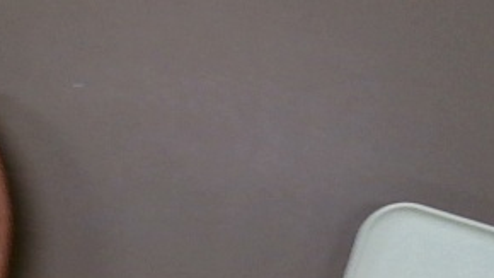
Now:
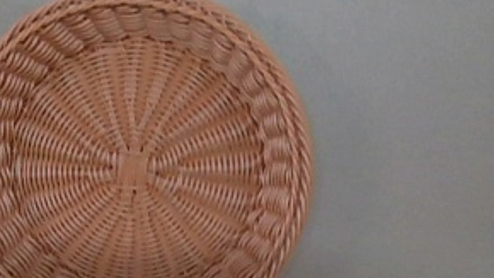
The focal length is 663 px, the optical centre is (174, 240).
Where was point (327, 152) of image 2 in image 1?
[58, 261]
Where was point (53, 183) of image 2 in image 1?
out of view
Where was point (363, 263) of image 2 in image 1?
out of view
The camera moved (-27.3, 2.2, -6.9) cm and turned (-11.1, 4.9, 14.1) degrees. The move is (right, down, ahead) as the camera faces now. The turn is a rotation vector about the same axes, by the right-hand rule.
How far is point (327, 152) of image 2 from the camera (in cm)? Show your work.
In image 1: (58, 261)
Lens distortion: small
Corrected for the turn = (58, 261) rotated by (11.1, -4.9, -14.1) degrees = (-9, 168)
Disparity in x = -9 - 327 = -336 px
Pixels from centre = -9 - 174 = -183 px
Depth = (focal length * move right - pixels from centre * move ahead) / disparity = (663 * (-27.3) - (-183) * (-6.9)) / (-336) = (-18099.9 - 1262.7) / (-336) = -19362.6 / (-336) = 57.6 cm
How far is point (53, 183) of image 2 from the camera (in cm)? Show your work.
In image 1: out of view, so can't triangulate
Estimated depth ≈ 58.4 cm
